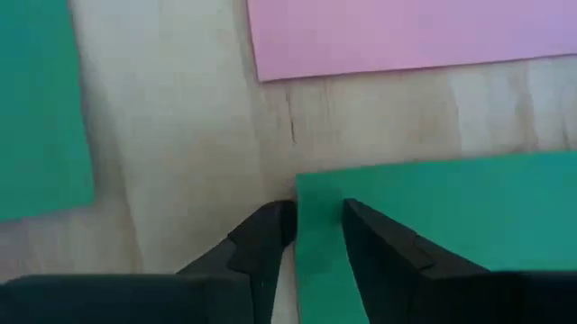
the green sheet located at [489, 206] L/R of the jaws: right
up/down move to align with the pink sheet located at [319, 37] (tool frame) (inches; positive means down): -2.4
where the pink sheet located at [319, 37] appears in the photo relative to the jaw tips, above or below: above
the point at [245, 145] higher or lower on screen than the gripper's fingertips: higher
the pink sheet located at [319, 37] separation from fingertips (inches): 2.4
